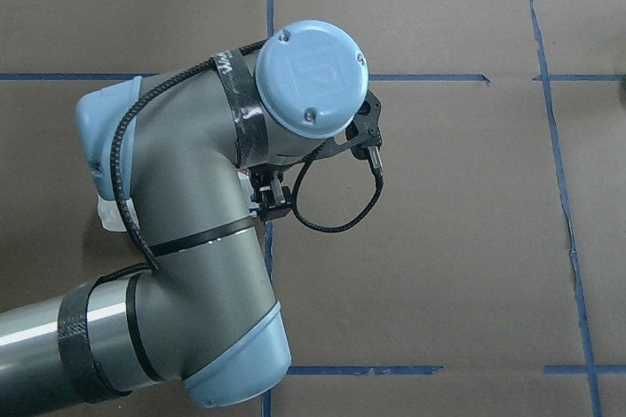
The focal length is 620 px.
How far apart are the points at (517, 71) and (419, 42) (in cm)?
14.6
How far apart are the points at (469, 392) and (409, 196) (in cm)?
25.2
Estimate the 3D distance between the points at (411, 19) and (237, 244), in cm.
63.0
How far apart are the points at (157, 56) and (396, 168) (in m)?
0.379
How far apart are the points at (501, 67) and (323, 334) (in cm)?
45.9
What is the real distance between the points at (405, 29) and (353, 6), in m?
0.085
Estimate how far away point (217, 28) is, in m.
0.929
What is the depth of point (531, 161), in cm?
85.4
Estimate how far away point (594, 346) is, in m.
0.768
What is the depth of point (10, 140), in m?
0.857
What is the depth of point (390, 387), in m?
0.753
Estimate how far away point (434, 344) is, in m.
0.768
